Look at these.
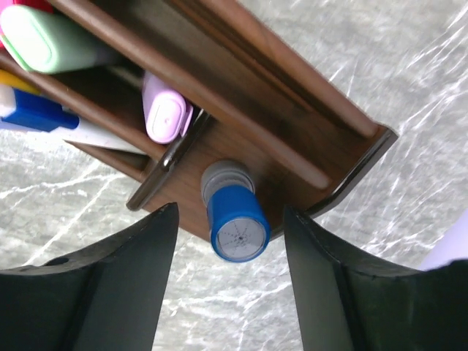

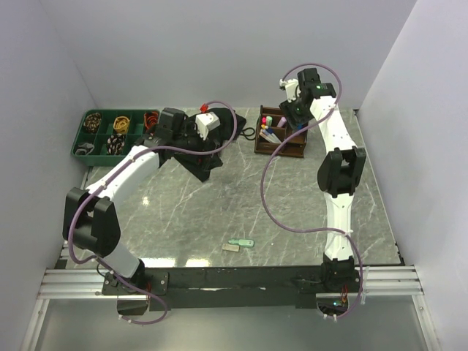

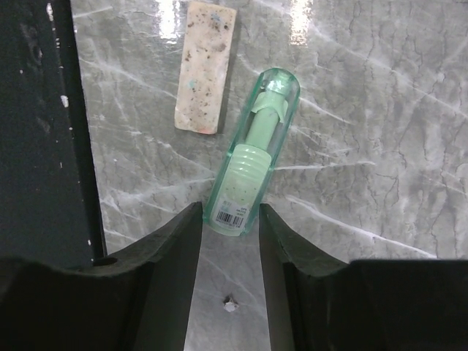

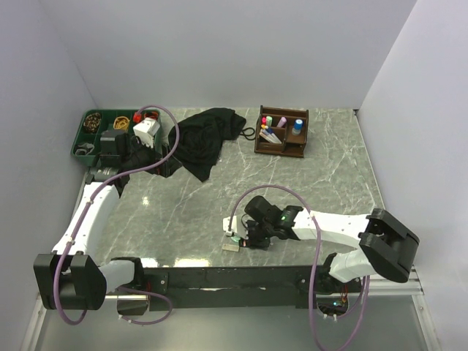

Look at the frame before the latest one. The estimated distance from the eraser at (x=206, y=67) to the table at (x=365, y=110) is 8.1 centimetres.
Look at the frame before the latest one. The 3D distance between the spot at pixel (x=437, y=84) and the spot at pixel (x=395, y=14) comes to 4.0 centimetres.
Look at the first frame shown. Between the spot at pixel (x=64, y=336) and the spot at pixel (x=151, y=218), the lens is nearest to the spot at pixel (x=64, y=336).
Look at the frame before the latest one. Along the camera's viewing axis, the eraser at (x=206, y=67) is 12.5 centimetres out.
